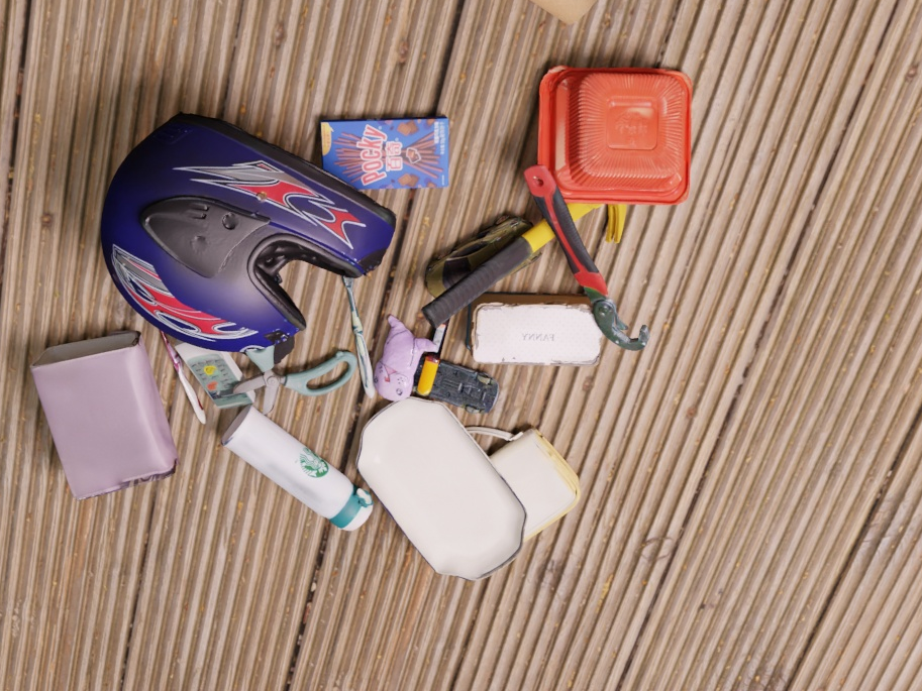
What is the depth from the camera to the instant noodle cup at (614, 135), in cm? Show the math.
Opposite edges: (537, 135), (691, 135)
True span across the line of sight ≈ 17.9 cm
Apparent span = 691 − 537 = 154 px
Focal length ≈ 930 px
Depth = focal length × true span / apparent span = 930 × 17.9 / 154 = 108.1 cm
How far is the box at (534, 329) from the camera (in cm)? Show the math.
Opposite edges: (468, 332), (603, 335)
True span across the line of sight ≈ 17.5 cm
Apparent span = √((603 − 468)² + (335 − 332)²) = 135 px
Depth = focal length × true span / apparent span = 930 × 17.5 / 135 = 120.6 cm
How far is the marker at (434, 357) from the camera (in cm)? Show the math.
Opposite edges: (443, 323), (423, 396)
True span across the line of sight ≈ 10.0 cm
Apparent span = √((443 − 423)² + (396 − 323)²) = 76 px
Depth = focal length × true span / apparent span = 930 × 10.0 / 76 = 122.4 cm
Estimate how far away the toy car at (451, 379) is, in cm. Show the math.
Opposite edges: (416, 371), (497, 398)
True span across the line of sight ≈ 11.4 cm
Apparent span = √((497 − 416)² + (398 − 371)²) = 85 px
Depth = focal length × true span / apparent span = 930 × 11.4 / 85 = 124.7 cm
